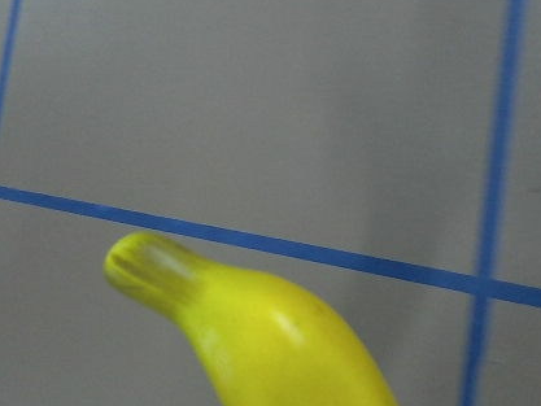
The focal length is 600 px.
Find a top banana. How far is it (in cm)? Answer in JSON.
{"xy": [305, 394], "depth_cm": 13.1}
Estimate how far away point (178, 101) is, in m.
0.43
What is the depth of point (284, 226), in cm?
38.5
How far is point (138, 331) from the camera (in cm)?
41.9
